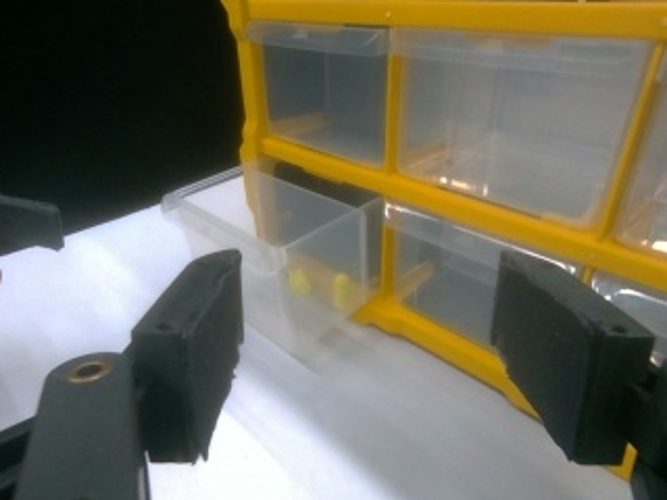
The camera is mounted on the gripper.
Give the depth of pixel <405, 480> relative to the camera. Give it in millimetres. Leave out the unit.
236
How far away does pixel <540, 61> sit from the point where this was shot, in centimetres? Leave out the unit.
19.2
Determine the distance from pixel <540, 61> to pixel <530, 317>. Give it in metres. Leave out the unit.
0.149
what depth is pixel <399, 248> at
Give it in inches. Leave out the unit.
11.9
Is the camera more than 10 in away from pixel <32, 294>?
Yep
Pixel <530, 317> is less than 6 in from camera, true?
Yep
